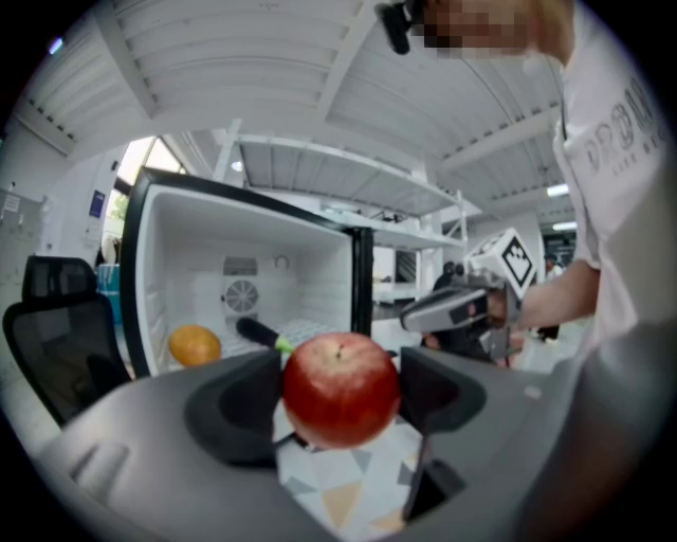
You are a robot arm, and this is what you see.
Input: Check which of pixel (378,377) and pixel (216,214) is farther from the camera. Answer in JSON.
Output: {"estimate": "pixel (216,214)"}
Input: Which is closer: pixel (454,228), the apple at (342,390)? Answer in JSON.
Output: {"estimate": "apple at (342,390)"}
Input: Let me know the depth of pixel (254,318). (in millimeters) Answer in JSON.
Output: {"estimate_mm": 391}
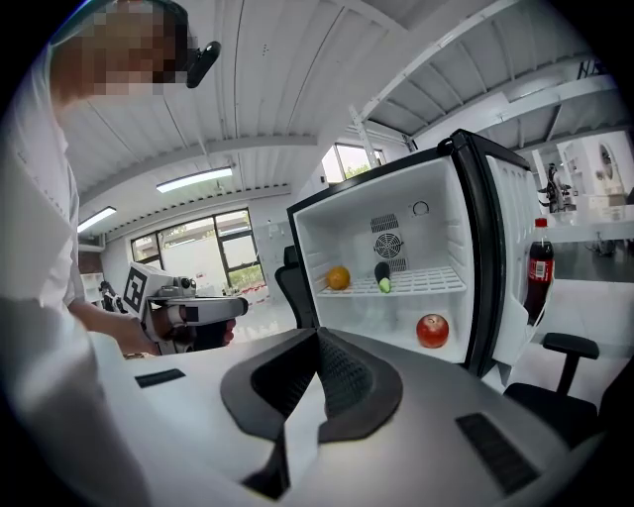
Input: Check which of pixel (442,323) and pixel (264,279) is farther from the camera. Answer in JSON.
Output: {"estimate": "pixel (264,279)"}
Input: Which is closer: pixel (252,321), pixel (264,140)? Answer in JSON.
Output: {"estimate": "pixel (264,140)"}
Input: Let me know the depth of pixel (282,200). (in millimeters) Answer in JSON.
Output: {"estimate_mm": 3669}
